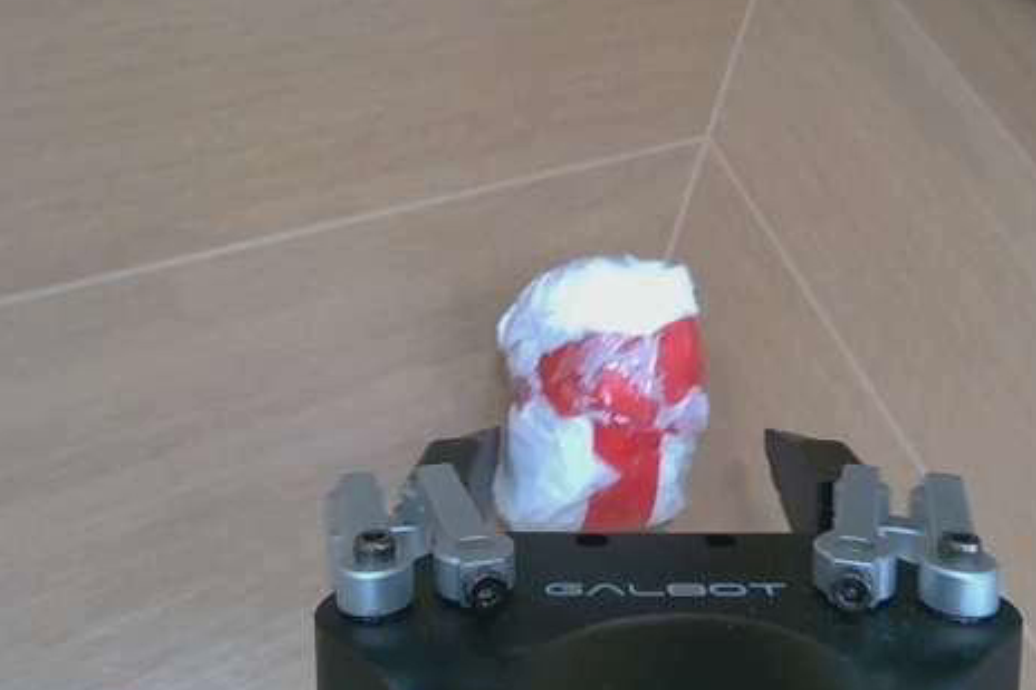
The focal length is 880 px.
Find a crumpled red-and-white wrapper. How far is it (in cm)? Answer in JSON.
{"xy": [603, 391], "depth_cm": 19.4}
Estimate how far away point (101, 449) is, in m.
0.21
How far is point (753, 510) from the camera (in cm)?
24.5
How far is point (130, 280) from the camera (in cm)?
23.1
